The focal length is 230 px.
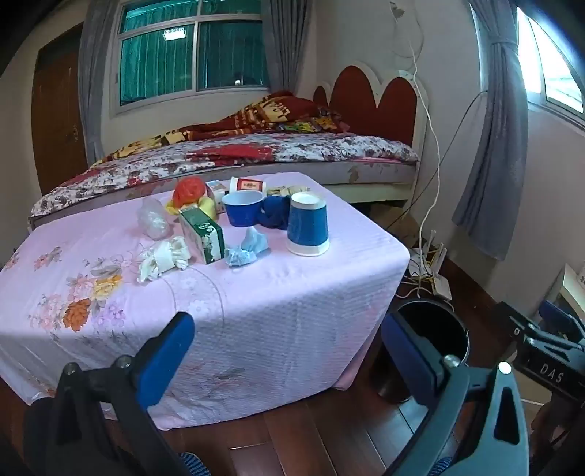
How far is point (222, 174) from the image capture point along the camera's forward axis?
732mm

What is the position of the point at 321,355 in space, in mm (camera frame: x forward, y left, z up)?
(397, -70, -207)

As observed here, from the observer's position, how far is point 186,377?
1.047 ft

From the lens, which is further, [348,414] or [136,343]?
[348,414]

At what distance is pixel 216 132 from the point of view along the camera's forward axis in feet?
4.618

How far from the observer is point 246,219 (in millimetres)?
425

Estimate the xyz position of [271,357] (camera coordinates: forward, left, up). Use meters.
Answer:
(0.350, 0.025, -0.184)

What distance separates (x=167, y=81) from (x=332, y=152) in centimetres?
192.8

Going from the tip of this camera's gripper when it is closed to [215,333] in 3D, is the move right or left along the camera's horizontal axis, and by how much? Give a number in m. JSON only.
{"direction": "left", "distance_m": 0.097}

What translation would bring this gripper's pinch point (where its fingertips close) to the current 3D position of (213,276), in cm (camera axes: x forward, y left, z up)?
(18.0, 10.4, -0.5)

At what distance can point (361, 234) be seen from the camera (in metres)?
0.403

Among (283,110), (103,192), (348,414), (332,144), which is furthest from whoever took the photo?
(283,110)

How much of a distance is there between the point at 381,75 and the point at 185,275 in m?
1.585

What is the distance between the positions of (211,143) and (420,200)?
118.3 cm

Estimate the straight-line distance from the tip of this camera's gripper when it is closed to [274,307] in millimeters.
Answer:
167

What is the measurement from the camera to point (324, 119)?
1458 millimetres

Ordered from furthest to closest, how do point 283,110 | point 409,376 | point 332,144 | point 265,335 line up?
point 283,110, point 332,144, point 265,335, point 409,376

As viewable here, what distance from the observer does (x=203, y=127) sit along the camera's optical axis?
1.485 metres

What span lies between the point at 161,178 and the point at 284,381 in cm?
72.4

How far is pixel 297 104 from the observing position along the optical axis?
1410 mm

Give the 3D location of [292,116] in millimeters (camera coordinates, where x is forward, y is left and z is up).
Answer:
(1396, -46, 953)

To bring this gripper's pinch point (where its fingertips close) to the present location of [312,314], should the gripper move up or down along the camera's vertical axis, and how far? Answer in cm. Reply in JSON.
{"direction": "down", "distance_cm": 6.3}

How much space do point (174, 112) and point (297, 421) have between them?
2.371 metres

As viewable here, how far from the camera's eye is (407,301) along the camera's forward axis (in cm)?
51.7

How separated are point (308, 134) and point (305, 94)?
1010 millimetres

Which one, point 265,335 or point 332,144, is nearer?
point 265,335

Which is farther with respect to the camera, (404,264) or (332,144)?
(332,144)
